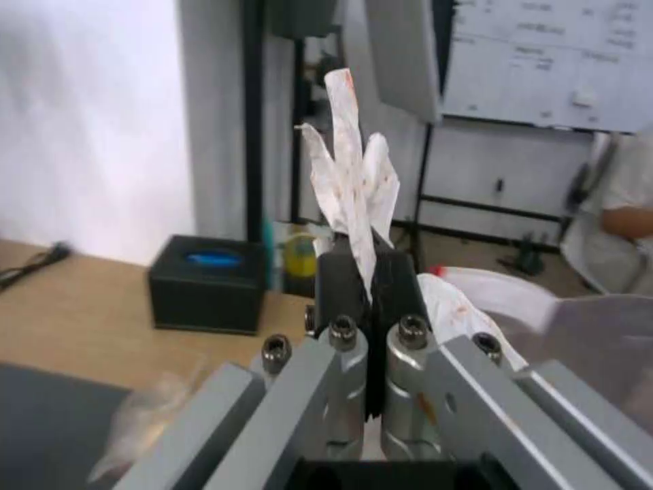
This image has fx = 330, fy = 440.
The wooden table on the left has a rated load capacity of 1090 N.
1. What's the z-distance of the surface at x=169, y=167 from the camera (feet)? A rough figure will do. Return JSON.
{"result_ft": 2}
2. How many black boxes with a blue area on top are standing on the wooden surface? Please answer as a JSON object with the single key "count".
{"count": 1}
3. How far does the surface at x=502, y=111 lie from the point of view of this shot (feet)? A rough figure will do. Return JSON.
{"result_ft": 8}
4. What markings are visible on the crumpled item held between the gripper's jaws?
Small reddish-orange spots
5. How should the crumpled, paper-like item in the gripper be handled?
It should be held with gentle, steady pressure so that it does not tear.
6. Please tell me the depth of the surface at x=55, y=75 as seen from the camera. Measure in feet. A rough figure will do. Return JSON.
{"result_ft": 2}
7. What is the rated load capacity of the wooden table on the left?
The rated load capacity of the wooden table is 1090 N.
